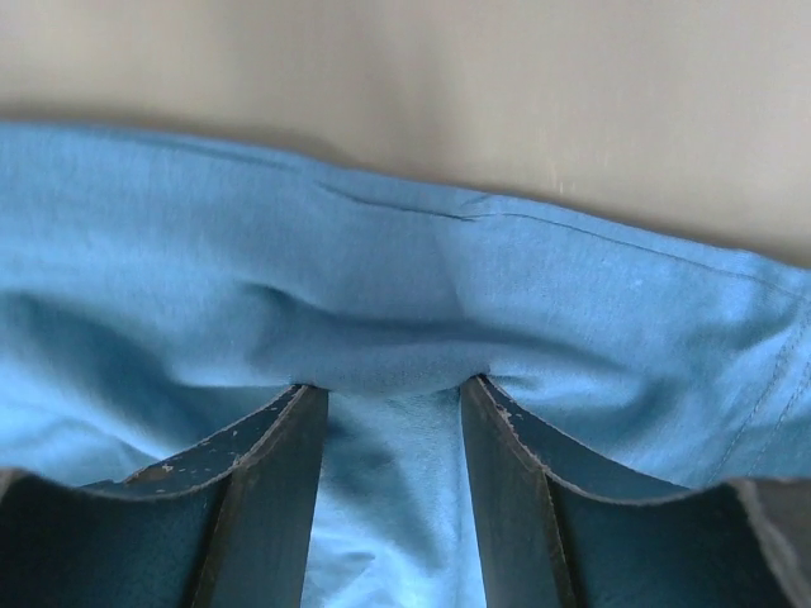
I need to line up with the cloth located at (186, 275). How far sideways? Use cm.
Left by 5.1 cm.
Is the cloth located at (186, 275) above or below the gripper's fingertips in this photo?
Above.
